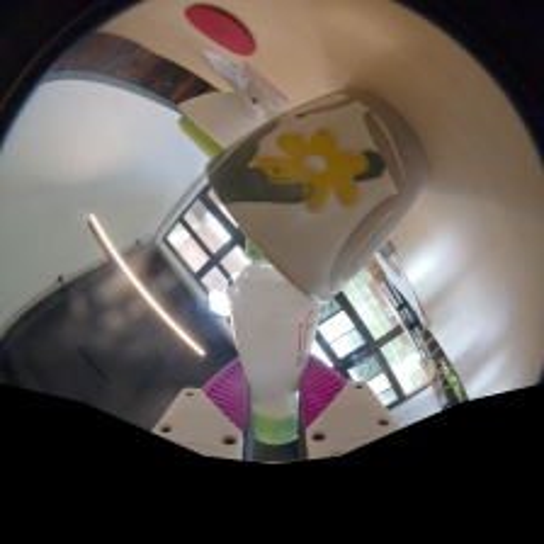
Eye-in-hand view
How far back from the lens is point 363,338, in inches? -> roughly 123.9 inches
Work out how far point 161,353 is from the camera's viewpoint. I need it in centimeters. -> roughly 303.9 centimeters
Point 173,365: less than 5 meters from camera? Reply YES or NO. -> YES
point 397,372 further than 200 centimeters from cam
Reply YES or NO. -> YES
